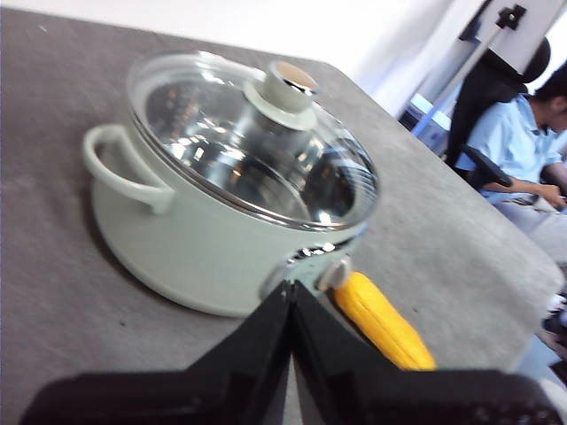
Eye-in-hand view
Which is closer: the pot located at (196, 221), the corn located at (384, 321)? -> Going with the pot.
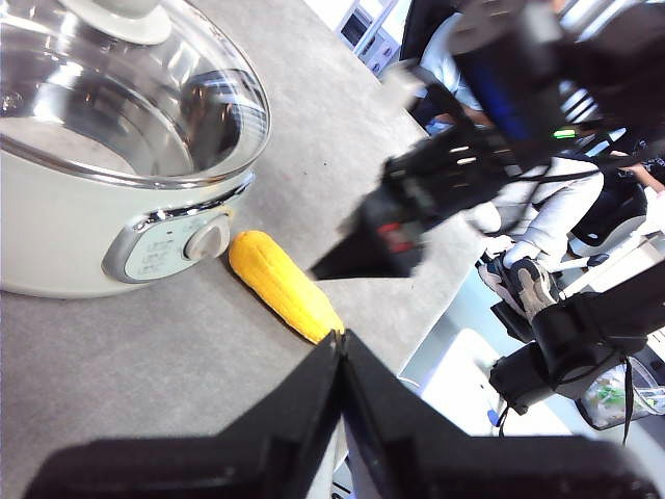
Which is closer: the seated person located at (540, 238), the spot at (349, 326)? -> Going with the spot at (349, 326).
